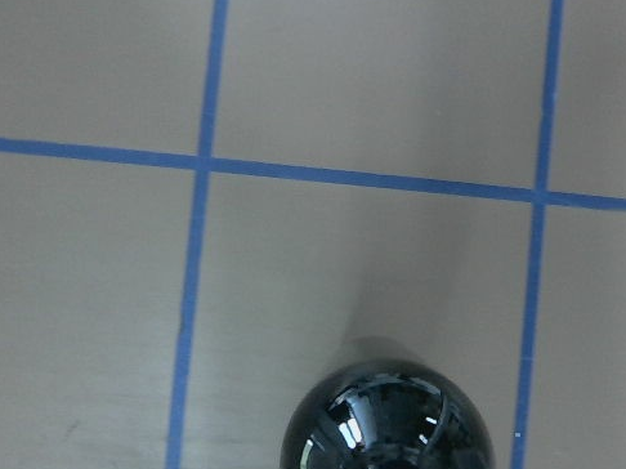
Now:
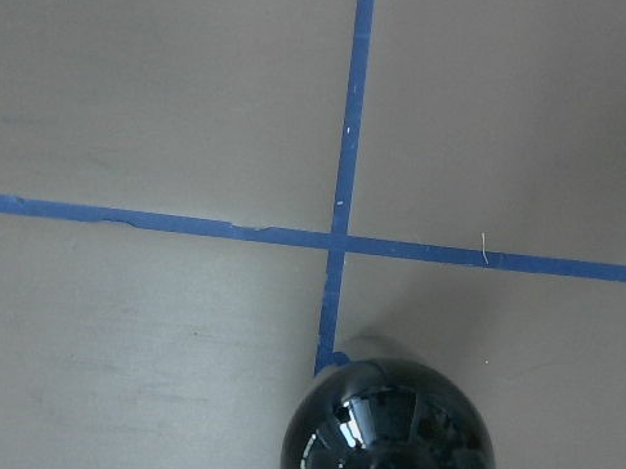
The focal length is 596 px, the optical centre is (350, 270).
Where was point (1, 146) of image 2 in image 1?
[229, 462]
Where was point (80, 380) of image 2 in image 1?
out of view
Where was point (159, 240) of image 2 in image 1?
out of view
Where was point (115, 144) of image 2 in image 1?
hidden
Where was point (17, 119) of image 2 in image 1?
[243, 439]
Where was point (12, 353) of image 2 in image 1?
out of view
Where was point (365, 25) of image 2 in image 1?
[528, 348]
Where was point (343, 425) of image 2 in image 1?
moved
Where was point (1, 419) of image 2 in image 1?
out of view
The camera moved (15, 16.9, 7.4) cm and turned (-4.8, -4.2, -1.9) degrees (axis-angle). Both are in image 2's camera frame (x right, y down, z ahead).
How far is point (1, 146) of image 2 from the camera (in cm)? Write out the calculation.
Match in image 1: (229, 462)
Lens distortion: small
Without the rotation = (229, 462) rotated by (4.8, 4.2, 1.9) degrees = (271, 403)
Parallax in x = 271 − 1 = 270 px
Pixels from centre = 271 − 350 = -79 px
Depth = (focal length × move right − pixels from centre × move ahead) / parallax = (596 × 15 − (-79) × 7.4) / 270 = (8940 − (-584.6)) / 270 = 9524.6 / 270 = 35.3 cm
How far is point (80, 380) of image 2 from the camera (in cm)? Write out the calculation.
Match in image 1: out of view, so can't triangulate
Depth by eye ≈ 36.4 cm
